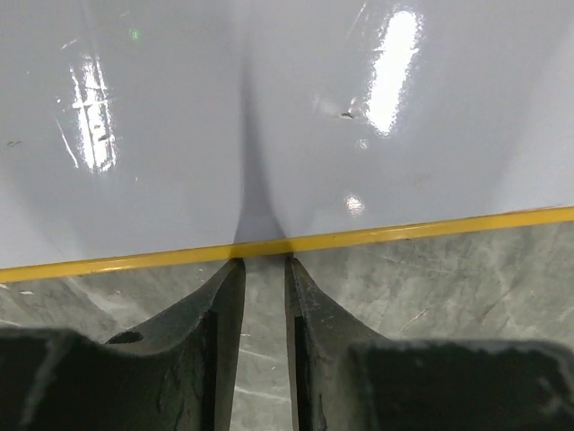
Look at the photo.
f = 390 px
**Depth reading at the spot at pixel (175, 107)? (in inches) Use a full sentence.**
The distance from the camera to the spot at pixel (175, 107) is 4.4 inches.

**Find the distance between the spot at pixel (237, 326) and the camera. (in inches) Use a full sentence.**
The distance from the camera to the spot at pixel (237, 326) is 5.1 inches.

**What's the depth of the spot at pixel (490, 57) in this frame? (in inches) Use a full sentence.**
In this image, the depth of the spot at pixel (490, 57) is roughly 4.4 inches.

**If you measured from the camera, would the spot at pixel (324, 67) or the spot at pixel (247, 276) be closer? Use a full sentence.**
The spot at pixel (324, 67) and the spot at pixel (247, 276) differ in depth, and the closer of them is the spot at pixel (324, 67).

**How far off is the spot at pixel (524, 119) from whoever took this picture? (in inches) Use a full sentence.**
Seen from the camera, the spot at pixel (524, 119) lies at a depth of 4.9 inches.

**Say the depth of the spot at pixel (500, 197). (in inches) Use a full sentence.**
In this image, the depth of the spot at pixel (500, 197) is roughly 5.5 inches.

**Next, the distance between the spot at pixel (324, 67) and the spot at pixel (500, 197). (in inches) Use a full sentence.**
Going straight from the spot at pixel (324, 67) to the spot at pixel (500, 197) covers 3.2 inches.

